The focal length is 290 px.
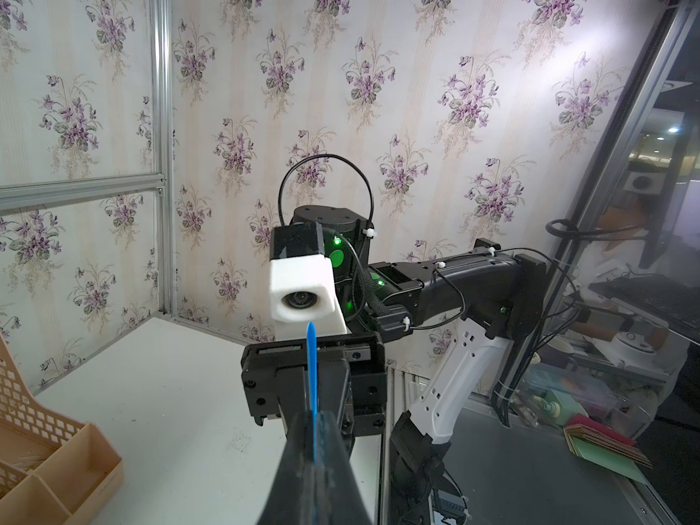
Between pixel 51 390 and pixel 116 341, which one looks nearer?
pixel 51 390

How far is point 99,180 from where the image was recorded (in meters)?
0.610

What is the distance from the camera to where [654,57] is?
0.581m

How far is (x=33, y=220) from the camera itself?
51.0cm

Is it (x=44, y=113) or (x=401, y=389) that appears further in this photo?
(x=401, y=389)

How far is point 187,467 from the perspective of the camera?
0.502 meters

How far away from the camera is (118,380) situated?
61.7cm

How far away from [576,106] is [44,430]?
114.6 cm

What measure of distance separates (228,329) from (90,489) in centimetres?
53.4

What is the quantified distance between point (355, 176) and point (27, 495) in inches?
30.68

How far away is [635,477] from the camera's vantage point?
73.2cm

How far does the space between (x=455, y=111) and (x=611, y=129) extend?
291 millimetres

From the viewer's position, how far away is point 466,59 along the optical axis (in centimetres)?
65.7

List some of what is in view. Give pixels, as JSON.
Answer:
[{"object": "paper", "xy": [311, 364]}]

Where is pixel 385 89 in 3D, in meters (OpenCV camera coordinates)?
(0.078, -0.380, 0.696)

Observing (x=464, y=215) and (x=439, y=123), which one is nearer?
(x=439, y=123)

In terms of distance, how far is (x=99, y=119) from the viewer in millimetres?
597

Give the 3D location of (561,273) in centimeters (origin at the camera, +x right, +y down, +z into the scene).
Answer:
(45.7, 2.1, 70.2)
